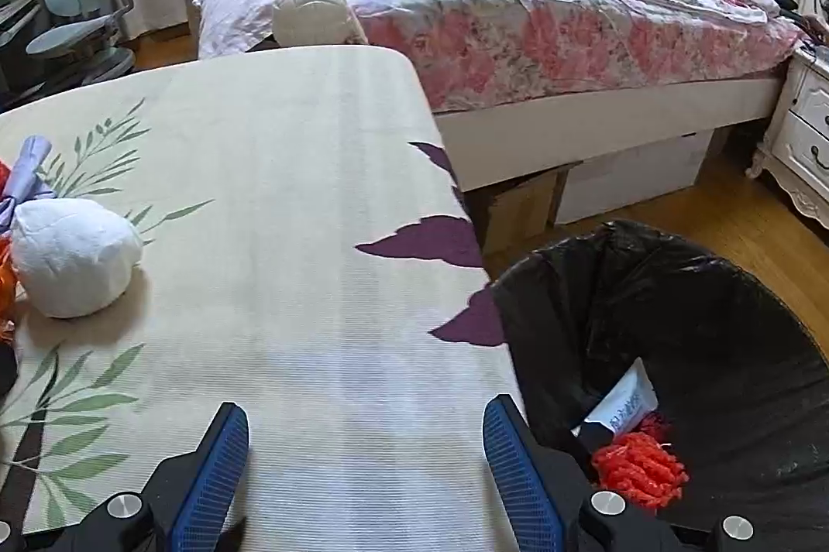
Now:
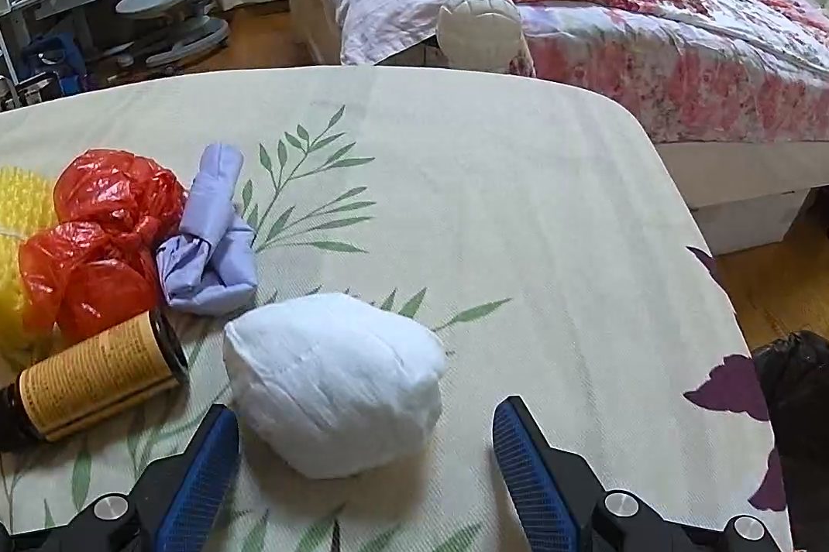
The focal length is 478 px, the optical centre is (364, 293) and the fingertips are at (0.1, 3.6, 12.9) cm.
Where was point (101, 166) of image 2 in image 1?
out of view
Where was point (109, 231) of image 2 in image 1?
out of view
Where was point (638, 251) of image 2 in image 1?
[349, 151]
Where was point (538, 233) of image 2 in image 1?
[253, 154]
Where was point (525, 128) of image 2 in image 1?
[281, 84]
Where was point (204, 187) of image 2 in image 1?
[19, 166]
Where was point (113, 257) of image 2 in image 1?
out of view
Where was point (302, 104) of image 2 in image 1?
[116, 102]
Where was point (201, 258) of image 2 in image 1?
[9, 208]
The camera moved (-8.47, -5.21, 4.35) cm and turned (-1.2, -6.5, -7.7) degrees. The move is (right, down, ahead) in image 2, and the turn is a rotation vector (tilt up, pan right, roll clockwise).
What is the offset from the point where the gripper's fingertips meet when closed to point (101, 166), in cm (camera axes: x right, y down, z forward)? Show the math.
Same point in image 1: out of view, so can't triangulate
Depth by eye: about 14.4 cm
Right of the camera: about -9.1 cm
Down from the camera: about -4.4 cm
Offset = (right, down, depth) - fingertips = (-9.1, -4.4, 14.4) - (0.1, 3.6, 12.9) = (-9.2, -8.0, 1.5) cm
Between the fingers? no
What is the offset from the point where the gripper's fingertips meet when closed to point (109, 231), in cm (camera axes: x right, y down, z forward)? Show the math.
Same point in image 1: out of view, so can't triangulate
Depth by eye: about 13.9 cm
Right of the camera: about -8.3 cm
Down from the camera: about -2.0 cm
Offset = (right, down, depth) - fingertips = (-8.3, -2.0, 13.9) - (0.1, 3.6, 12.9) = (-8.4, -5.6, 1.0) cm
Between the fingers? no
